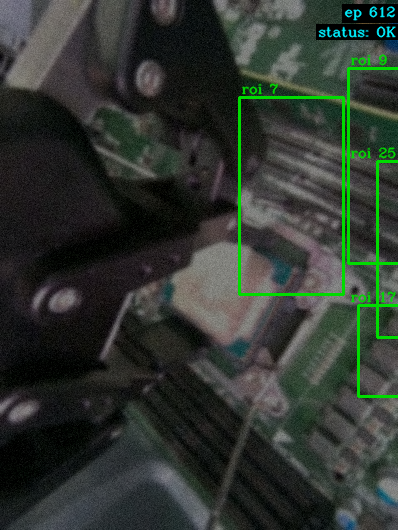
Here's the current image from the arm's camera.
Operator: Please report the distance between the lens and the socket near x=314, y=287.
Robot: About 125 millimetres
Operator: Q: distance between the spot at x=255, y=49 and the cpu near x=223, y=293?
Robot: About 114 millimetres
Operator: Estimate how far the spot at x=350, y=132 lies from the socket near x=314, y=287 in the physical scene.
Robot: About 57 millimetres
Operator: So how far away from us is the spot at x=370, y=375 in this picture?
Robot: About 112 millimetres
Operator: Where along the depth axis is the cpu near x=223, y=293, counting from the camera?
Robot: About 144 millimetres
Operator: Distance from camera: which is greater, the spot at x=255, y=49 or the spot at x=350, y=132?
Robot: The spot at x=255, y=49
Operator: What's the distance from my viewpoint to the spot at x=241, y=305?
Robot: About 139 millimetres
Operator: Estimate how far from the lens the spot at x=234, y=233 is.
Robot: About 110 millimetres
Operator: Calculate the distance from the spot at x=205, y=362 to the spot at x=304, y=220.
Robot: About 78 millimetres
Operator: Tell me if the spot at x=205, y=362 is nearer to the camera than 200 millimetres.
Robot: Yes
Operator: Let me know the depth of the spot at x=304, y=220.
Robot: About 133 millimetres
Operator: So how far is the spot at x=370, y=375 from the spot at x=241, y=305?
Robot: About 54 millimetres
